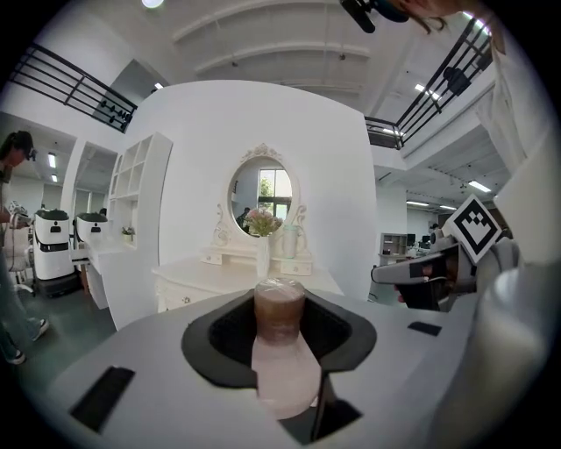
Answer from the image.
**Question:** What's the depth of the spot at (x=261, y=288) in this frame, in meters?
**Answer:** 0.087 m.

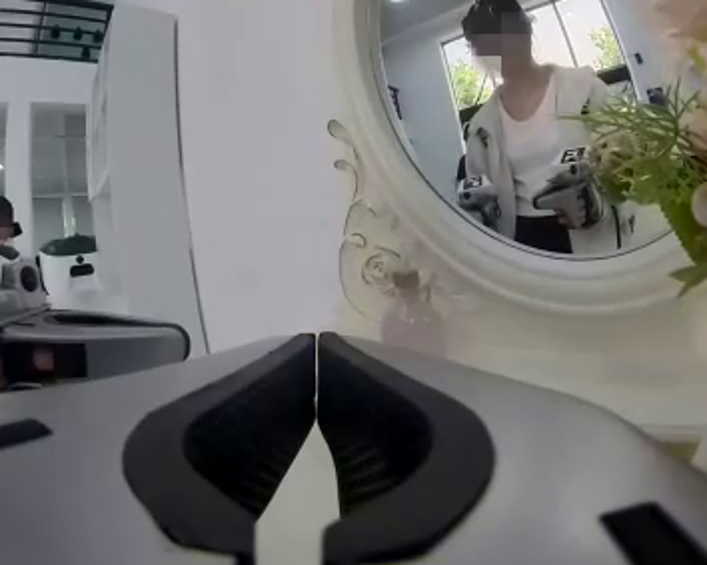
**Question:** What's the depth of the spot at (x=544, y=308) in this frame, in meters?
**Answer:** 0.300 m.

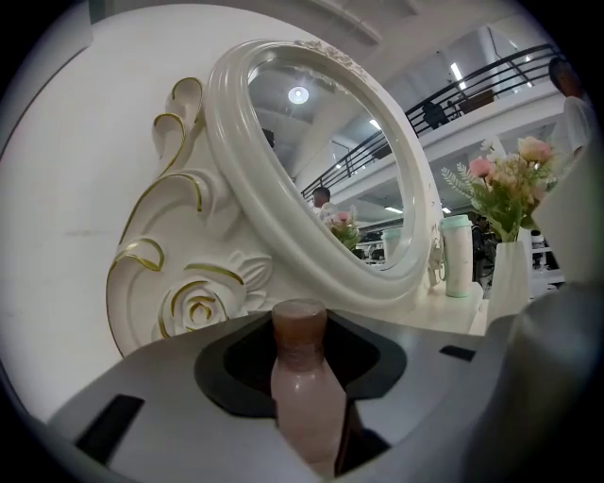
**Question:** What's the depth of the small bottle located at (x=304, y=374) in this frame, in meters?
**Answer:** 0.077 m.

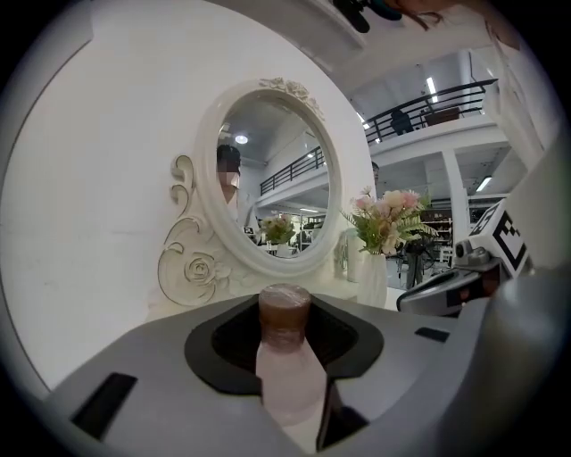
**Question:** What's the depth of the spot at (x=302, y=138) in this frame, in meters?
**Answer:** 0.464 m.

